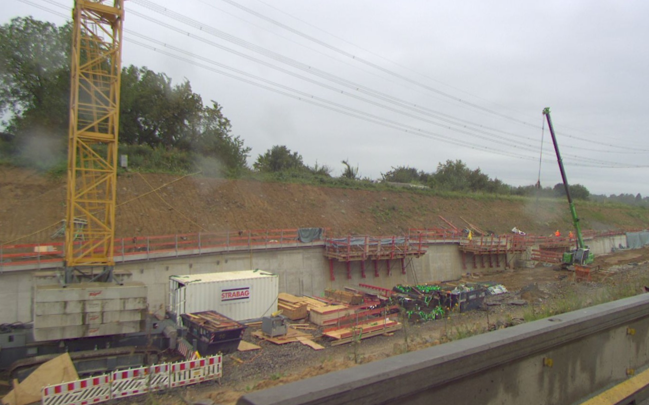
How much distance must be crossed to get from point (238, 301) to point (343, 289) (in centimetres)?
1629

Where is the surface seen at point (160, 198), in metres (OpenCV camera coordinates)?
(-13.87, -0.32, 42.07)

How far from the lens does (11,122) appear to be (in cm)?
5149

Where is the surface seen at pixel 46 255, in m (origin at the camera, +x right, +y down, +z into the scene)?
(-17.54, 3.22, 31.21)

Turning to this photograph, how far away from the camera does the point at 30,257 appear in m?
30.6

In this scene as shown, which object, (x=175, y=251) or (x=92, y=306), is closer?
(x=92, y=306)

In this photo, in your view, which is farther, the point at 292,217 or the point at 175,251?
the point at 292,217

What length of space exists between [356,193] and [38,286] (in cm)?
4310

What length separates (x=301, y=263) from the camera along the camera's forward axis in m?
41.0

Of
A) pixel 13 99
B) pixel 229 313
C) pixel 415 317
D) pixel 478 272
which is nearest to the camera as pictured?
pixel 229 313

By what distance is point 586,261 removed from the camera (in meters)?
55.5

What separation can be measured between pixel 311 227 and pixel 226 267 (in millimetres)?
8095

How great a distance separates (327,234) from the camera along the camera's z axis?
46834 mm

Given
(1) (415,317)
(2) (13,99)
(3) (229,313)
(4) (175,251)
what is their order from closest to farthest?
(3) (229,313), (1) (415,317), (4) (175,251), (2) (13,99)

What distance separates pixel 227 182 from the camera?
158ft

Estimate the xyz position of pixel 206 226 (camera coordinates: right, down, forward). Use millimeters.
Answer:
(-9581, 1898, 40300)

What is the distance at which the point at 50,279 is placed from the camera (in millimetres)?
20998

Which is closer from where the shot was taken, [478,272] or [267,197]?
[267,197]

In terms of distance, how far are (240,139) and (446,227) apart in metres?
28.9

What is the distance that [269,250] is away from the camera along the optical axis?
3919 cm

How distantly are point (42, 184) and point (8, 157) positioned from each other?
8.35 meters

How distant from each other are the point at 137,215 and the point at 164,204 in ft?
10.4

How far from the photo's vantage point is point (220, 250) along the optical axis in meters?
36.1
